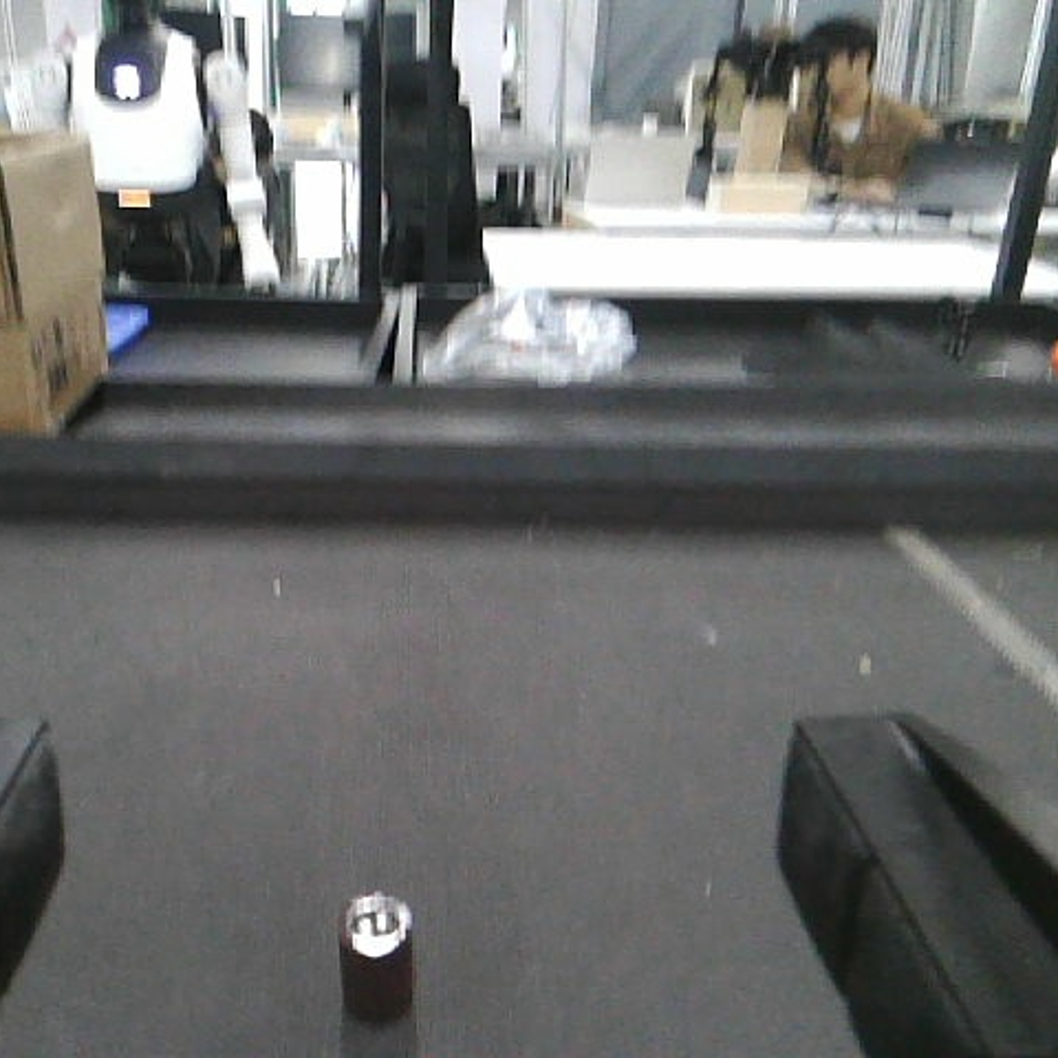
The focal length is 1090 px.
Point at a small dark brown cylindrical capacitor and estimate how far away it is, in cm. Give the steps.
Pixel: (375, 926)
Edge pixels: (340, 957), (413, 957)
Size in pixels = 413 - 340 = 73 px
Real size ≈ 2.9 cm
Depth = focal length · real size / size in pixels = 1090 · 2.9 / 73 = 43.3 cm
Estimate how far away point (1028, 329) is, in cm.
173.4
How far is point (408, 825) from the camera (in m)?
0.557
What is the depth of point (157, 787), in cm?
58.7
